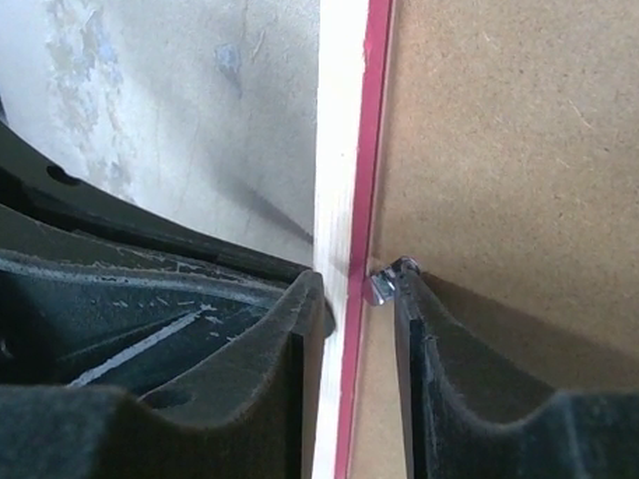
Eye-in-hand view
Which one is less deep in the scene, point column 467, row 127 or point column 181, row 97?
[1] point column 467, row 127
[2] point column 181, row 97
[1] point column 467, row 127
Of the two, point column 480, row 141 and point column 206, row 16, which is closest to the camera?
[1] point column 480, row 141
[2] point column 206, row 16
[1] point column 480, row 141
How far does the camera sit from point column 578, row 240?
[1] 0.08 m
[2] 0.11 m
[2] 0.11 m
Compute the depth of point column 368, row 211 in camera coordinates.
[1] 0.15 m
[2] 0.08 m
[1] 0.15 m
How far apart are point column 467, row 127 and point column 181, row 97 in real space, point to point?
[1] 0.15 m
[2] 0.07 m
[1] 0.15 m
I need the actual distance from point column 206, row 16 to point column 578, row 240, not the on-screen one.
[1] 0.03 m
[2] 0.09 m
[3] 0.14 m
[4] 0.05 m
[3] 0.14 m
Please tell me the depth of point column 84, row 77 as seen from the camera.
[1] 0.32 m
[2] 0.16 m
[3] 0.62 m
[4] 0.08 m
[1] 0.32 m
